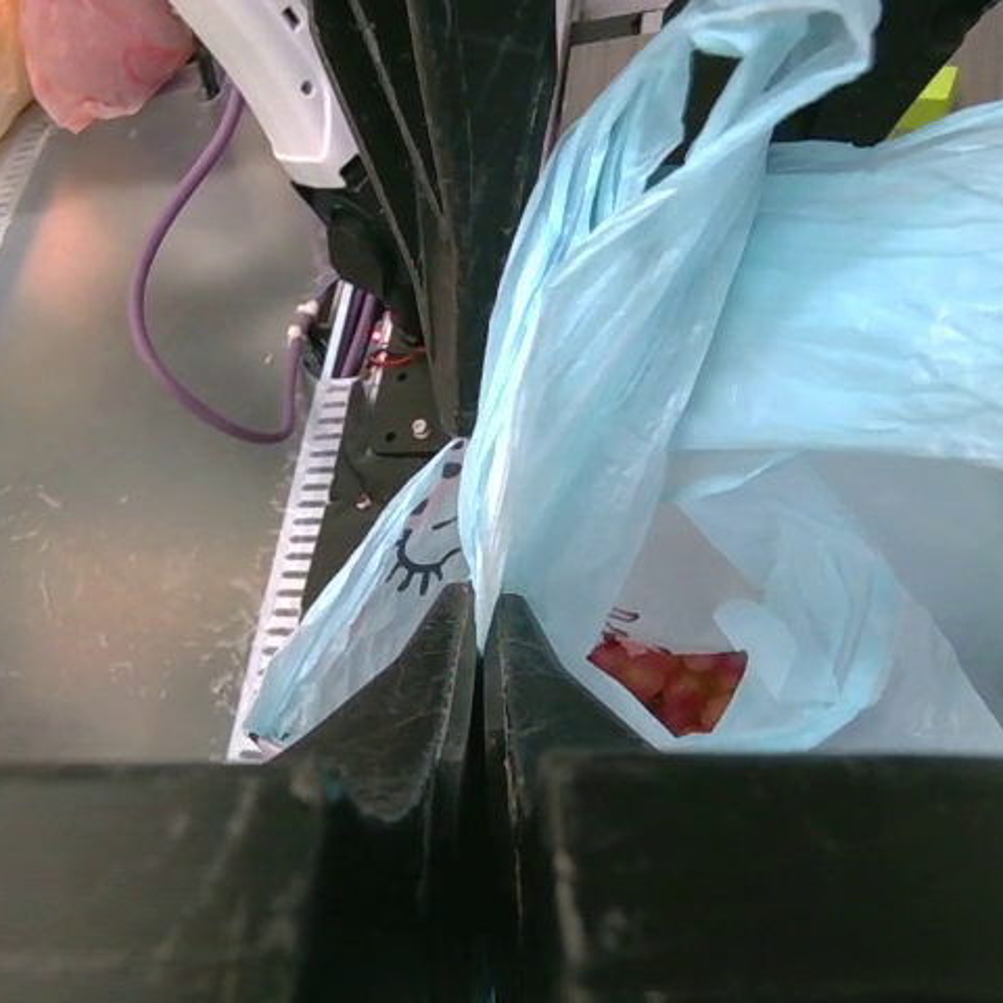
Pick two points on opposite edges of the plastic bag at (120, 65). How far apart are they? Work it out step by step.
Physical size ≈ 11.6 cm
Edge pixels: (28, 65), (180, 65)
Size in pixels = 180 − 28 = 152 px
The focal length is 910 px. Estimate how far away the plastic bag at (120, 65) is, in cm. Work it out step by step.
Distance from the camera = focal length × physical size / size in pixels = 910 × 11.6 / 152 = 69.4 cm
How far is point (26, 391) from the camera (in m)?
0.649
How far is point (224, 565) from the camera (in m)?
0.526
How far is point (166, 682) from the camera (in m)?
0.502
